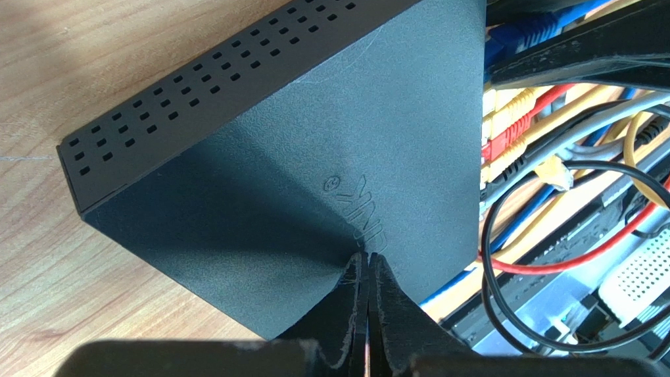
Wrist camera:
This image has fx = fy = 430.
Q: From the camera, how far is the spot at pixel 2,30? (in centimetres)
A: About 8.0cm
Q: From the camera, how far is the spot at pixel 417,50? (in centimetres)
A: About 10.2cm
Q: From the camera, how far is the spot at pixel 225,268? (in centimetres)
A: About 11.4cm
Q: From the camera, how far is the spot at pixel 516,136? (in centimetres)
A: About 17.2cm
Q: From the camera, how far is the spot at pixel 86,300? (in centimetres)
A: About 12.8cm
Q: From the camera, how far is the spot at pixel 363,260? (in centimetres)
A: About 13.5cm
